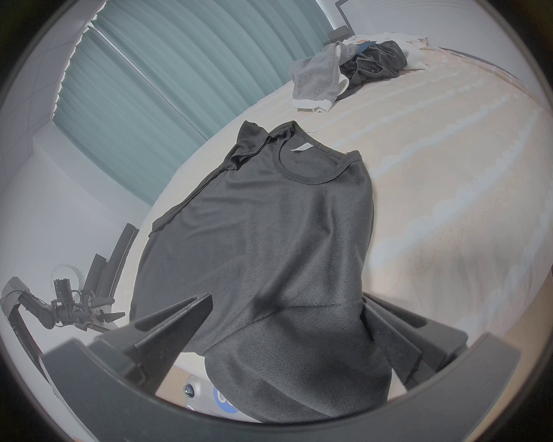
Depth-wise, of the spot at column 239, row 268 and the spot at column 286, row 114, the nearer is the spot at column 239, row 268.
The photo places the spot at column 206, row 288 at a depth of 0.173 m.
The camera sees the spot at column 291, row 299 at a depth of 0.107 m.
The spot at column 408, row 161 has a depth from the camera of 0.113 m.
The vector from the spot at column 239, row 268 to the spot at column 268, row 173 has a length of 0.151 m.
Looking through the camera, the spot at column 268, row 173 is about 0.234 m away.
